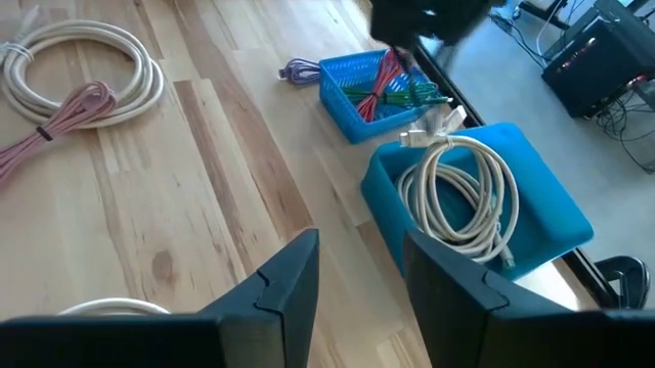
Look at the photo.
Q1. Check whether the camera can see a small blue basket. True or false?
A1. true

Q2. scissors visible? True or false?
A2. false

